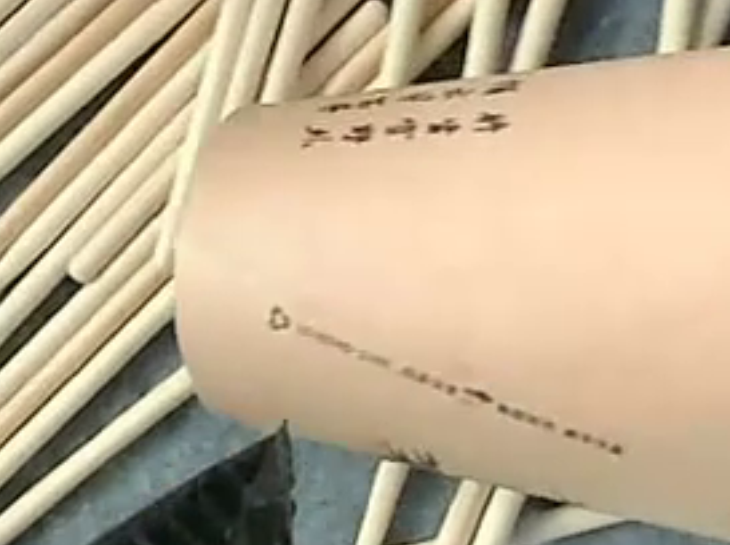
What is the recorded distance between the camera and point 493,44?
21.4 centimetres

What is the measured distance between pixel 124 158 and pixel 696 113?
0.426 ft

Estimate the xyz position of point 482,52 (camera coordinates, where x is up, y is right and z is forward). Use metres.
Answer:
(0.039, 0.021, 0.214)

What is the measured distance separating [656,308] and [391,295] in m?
0.033

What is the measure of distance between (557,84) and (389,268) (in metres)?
0.031

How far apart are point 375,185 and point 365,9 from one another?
0.077 m

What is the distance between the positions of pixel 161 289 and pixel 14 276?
0.033 m

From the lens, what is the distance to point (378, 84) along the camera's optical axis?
219mm

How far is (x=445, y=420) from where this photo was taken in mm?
154

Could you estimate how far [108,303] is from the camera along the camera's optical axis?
23.8cm

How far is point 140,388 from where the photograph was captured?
243mm

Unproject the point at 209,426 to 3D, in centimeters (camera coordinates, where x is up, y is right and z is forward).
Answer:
(-3.1, -3.1, 24.0)

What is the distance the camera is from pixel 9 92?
0.237m

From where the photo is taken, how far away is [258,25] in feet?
0.720

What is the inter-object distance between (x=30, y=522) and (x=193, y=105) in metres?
0.093

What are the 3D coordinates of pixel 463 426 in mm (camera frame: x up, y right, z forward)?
(-20, 13, 153)

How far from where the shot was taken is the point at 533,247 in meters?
0.139

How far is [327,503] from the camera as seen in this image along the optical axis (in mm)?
237
